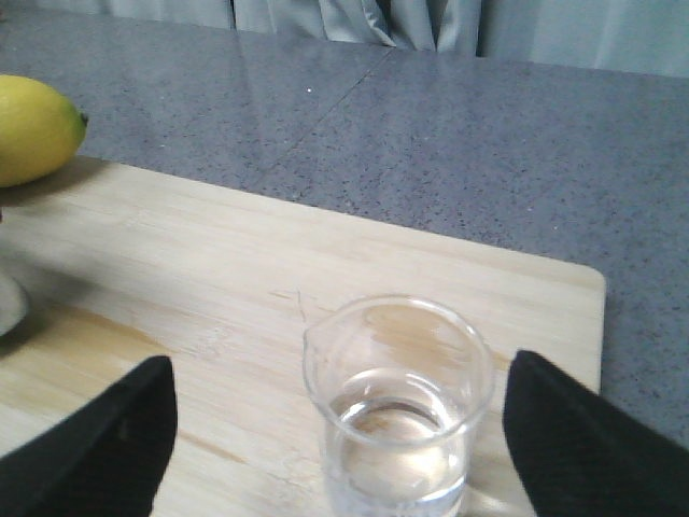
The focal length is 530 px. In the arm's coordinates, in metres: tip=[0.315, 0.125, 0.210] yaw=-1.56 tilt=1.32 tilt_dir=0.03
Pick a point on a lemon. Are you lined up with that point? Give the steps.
Lemon: at (41, 124)
Where the gripper would land if lowered straight down: (357, 444)
Offset right in the image ~ -0.171 m
Offset up in the image ~ 0.209 m
Image right, in the arm's axes = (cos(yaw), sin(yaw)) = (cos(-1.56), sin(-1.56)) = (0.011, -1.000)
Image up, in the arm's axes = (-sin(yaw), cos(yaw)) = (1.000, 0.011)
Move = offset right * image right + offset up * image up = -0.171 * (0.011, -1.000) + 0.209 * (1.000, 0.011) = (0.207, 0.173) m
Target = tip + move = (0.315, 0.125) + (0.207, 0.173) = (0.522, 0.298) m
Distance to move = sqrt(0.207**2 + 0.173**2) = 0.270 m
Lined up (within 0.02 m)? 0.270 >= 0.02, so no
